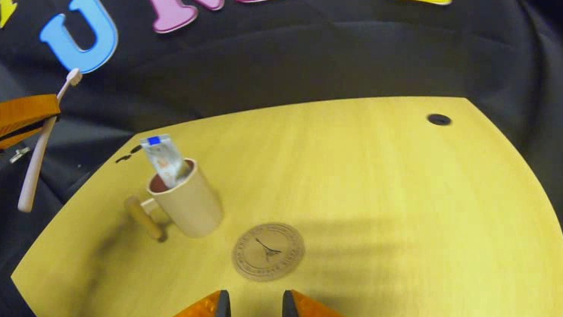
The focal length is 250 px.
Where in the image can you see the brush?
(39, 150)

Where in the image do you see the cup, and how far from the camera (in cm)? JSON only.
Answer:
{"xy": [187, 200], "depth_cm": 28.0}

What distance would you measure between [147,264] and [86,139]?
0.76 m

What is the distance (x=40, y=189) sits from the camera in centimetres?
66.5

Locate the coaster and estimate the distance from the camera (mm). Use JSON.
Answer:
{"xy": [268, 252], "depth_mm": 264}

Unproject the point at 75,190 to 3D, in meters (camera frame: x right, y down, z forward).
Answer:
(-0.906, 0.130, 0.790)

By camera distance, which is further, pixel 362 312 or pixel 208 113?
pixel 208 113

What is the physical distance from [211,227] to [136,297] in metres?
0.16

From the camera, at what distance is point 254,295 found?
0.21 meters

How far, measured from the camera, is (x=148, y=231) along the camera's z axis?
0.29m

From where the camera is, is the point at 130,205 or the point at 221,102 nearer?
the point at 130,205

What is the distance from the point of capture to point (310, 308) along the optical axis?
10.7 cm

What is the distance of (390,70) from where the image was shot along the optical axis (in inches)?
19.18

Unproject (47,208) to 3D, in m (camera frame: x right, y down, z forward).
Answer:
(-1.044, 0.215, 0.694)

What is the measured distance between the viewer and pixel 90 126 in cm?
69.7

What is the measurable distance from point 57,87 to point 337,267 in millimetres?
982

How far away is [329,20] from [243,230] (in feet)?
1.57

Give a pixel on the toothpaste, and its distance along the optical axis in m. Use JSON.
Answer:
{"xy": [164, 158], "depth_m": 0.251}

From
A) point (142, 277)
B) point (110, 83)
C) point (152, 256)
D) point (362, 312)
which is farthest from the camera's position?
point (110, 83)

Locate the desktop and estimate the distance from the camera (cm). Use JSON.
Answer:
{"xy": [408, 212], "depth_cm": 26.2}

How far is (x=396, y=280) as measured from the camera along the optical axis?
7.55 inches

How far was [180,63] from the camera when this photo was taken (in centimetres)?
54.6
